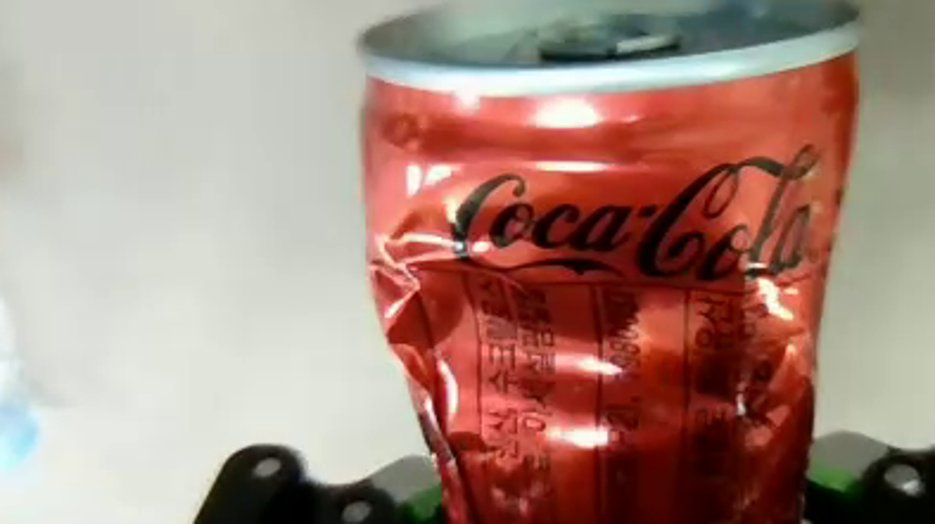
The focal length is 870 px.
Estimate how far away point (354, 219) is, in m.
0.208
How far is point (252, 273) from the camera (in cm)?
22.5
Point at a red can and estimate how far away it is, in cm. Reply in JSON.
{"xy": [606, 167], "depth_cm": 8.5}
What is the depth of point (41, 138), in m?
0.222
